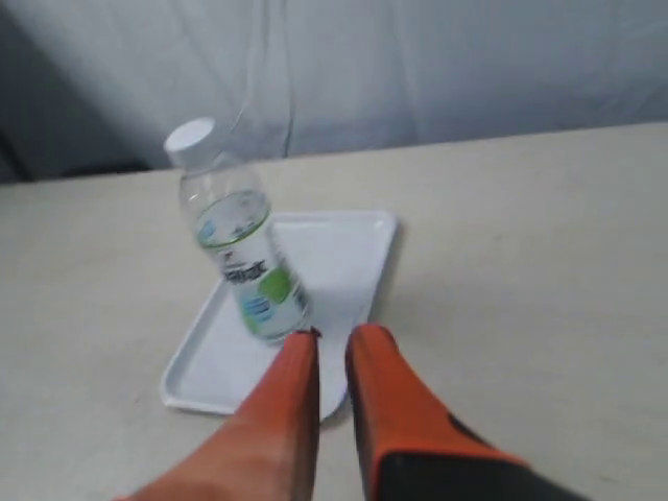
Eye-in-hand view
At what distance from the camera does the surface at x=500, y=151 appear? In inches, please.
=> roughly 26.7 in
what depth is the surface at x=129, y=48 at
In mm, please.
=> roughly 860 mm
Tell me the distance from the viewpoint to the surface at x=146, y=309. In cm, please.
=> roughly 62.3 cm
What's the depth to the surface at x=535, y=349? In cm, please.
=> roughly 45.8 cm
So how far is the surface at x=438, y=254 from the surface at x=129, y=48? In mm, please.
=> roughly 628 mm
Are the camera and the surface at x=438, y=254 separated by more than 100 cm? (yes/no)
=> no
